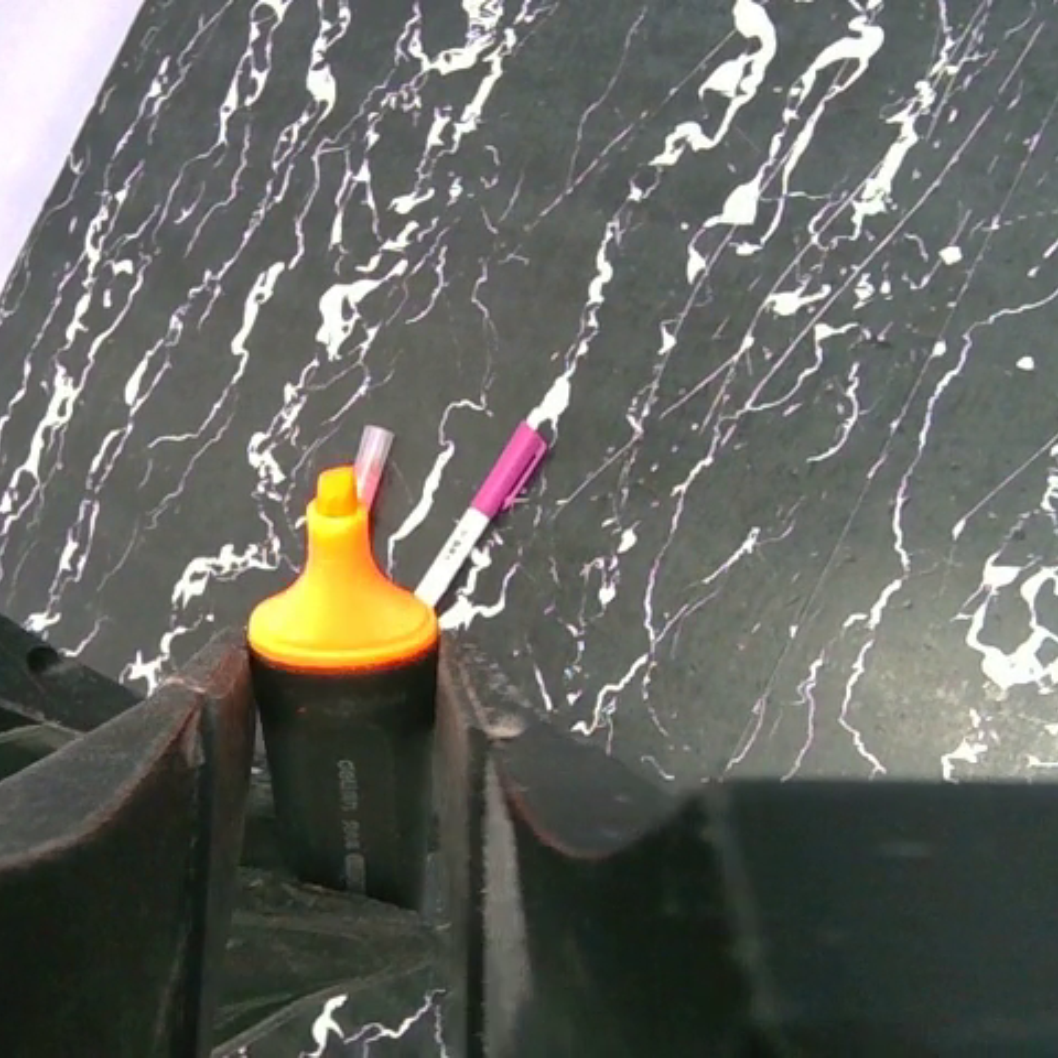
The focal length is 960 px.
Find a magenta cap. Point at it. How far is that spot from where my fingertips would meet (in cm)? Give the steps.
Where the fingertips would meet: pixel (343, 652), depth ≈ 14.9 cm
Magenta cap: pixel (525, 450), depth ≈ 39.3 cm
Ahead = object depth − fingertip depth = 39.3 − 14.9 = 24.4 cm
Right of the fingertips ≈ 6.2 cm
Down from the fingertips ≈ -5.4 cm
Distance = √(ahead² + right² + down²) = √(24.4² + 6.2² + (-5.4)²) = 25.7 cm
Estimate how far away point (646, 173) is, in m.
0.406
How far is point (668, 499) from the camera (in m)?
0.369
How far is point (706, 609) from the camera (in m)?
0.353
